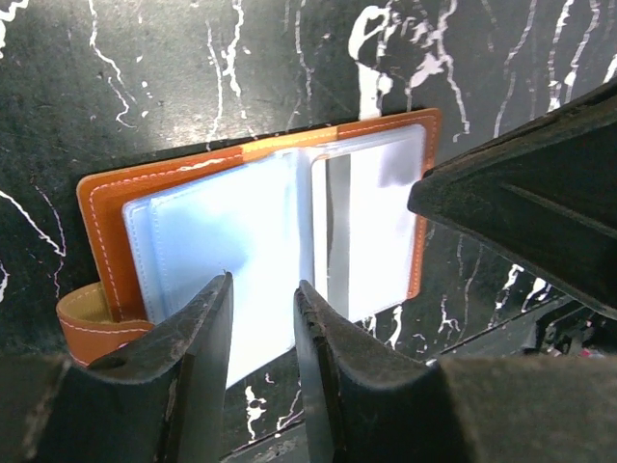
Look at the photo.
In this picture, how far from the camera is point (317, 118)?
6.7 inches
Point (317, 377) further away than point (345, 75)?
no
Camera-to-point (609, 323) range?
15.8 inches
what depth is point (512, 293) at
12.6 inches
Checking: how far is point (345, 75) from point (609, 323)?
14.8 inches
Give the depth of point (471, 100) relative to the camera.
8.4 inches
